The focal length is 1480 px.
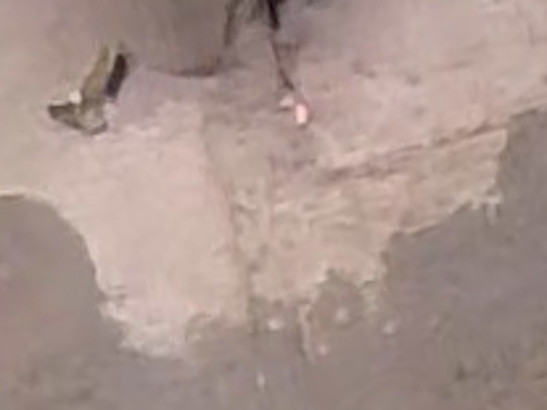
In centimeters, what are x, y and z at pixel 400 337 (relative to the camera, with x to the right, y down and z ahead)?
(13.7, 14.3, 158.7)

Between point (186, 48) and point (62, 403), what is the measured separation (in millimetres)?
455

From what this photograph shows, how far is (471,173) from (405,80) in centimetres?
15.5

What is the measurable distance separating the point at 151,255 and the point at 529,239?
1.399ft

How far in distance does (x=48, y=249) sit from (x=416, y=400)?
47.0 cm

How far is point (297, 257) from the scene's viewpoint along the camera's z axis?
165.3 cm

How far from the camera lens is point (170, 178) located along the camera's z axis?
174.4 centimetres

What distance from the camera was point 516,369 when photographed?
5.069 ft

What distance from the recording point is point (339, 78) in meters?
1.82

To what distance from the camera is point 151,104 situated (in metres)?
1.77

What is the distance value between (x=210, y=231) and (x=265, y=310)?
0.12 meters

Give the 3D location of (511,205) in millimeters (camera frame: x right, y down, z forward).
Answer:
(273, 0, 1680)

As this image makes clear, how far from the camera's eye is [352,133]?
1.77 metres

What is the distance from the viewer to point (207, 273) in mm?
1662

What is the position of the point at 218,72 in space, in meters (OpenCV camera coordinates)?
(-0.066, -0.160, 1.821)

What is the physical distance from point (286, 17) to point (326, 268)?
38.9cm

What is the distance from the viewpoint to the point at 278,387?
1563 mm

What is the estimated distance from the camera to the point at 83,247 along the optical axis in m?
1.73
